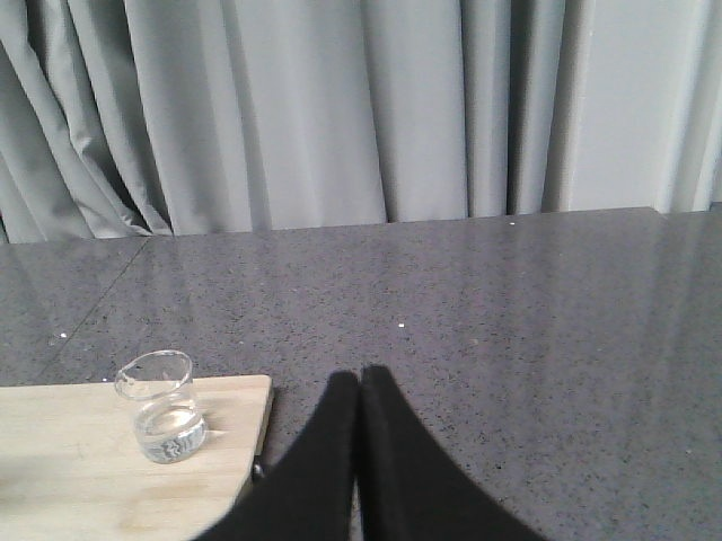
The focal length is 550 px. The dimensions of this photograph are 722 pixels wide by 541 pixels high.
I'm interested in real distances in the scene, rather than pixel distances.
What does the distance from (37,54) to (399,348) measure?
0.533 meters

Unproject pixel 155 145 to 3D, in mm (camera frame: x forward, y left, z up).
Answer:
(694, 263, 141)

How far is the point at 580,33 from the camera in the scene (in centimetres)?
65.2

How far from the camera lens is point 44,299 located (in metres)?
0.616

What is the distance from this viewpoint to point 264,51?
0.671m

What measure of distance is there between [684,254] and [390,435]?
642 mm

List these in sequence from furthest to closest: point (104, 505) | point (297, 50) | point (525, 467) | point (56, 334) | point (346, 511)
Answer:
point (297, 50)
point (56, 334)
point (525, 467)
point (104, 505)
point (346, 511)

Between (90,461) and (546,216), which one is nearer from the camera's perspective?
(90,461)

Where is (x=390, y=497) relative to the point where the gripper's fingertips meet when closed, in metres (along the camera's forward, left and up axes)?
(-0.046, -0.003, 0.001)

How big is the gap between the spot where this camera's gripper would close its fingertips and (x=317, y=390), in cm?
35.0

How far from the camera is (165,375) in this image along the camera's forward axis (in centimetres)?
37.1

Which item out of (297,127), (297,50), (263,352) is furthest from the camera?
(297,127)

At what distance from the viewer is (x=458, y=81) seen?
2.168 feet

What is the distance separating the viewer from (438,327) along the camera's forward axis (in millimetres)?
525

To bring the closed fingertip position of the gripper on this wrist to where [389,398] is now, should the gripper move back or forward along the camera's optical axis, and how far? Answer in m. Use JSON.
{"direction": "back", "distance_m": 0.019}

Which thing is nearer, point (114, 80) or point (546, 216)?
point (114, 80)

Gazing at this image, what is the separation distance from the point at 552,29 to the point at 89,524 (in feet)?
2.127

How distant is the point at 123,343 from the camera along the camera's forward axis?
1.747ft

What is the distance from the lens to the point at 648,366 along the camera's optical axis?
1.506 feet

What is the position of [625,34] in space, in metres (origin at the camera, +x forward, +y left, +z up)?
(0.645, -0.300, 0.260)

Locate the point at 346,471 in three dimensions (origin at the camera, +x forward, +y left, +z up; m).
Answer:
(0.077, 0.003, -0.030)

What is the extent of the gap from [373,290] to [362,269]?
0.048 metres

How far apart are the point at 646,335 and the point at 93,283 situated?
58.5cm

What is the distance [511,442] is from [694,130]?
1.660 feet

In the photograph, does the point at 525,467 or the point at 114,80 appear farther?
the point at 114,80

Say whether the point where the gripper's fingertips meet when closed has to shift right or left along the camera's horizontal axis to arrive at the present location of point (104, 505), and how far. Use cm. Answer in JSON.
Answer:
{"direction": "left", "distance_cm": 16.4}

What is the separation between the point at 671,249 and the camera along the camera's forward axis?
0.635 m
